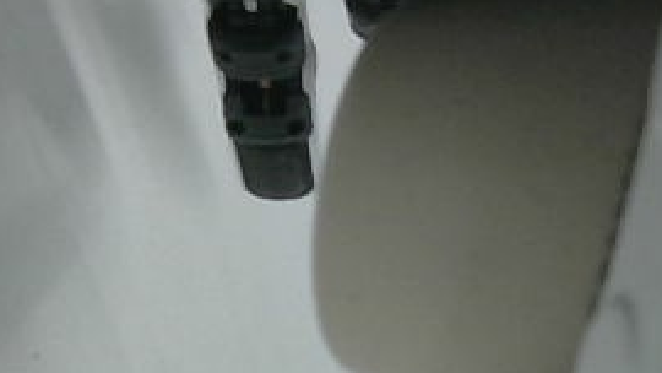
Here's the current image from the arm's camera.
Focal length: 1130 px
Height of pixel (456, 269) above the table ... 0.13 meters
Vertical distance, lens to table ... 0.16 meters
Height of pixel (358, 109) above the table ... 0.12 meters
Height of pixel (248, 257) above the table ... 0.00 meters
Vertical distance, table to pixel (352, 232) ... 0.12 meters
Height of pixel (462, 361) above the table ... 0.13 meters
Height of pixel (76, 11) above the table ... 0.00 meters
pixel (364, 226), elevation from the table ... 0.12 meters
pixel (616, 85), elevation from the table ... 0.15 meters
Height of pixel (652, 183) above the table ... 0.15 meters
